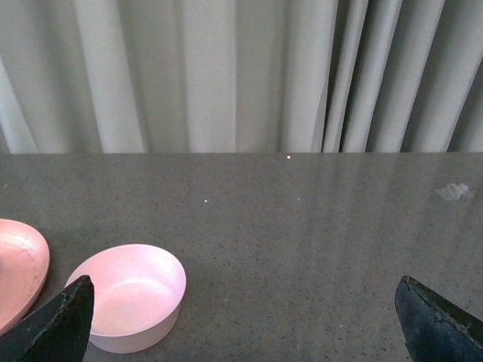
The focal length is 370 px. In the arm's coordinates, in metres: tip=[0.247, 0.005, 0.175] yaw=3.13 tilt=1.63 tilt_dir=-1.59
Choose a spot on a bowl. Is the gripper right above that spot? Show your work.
Bowl: pixel (129, 296)
Going straight down, the gripper lands: below the picture
Error right in the picture: about -0.109 m
Error up in the picture: about 0.235 m
Picture right, in the arm's axes = (cos(yaw), sin(yaw)) = (cos(3.13), sin(3.13)) = (-1.000, 0.012)
Picture up, in the arm's axes = (-sin(yaw), cos(yaw)) = (-0.012, -1.000)
Move = error right * picture right + error up * picture up = -0.109 * (-1.000, 0.012) + 0.235 * (-0.012, -1.000) = (0.106, -0.236) m
Goal = tip + move = (0.247, 0.005) + (0.106, -0.236) = (0.353, -0.231) m
Length of the move = sqrt(0.106^2 + (-0.236)^2) = 0.259 m
Lined up (within 0.02 m)? 0.259 >= 0.02, so no
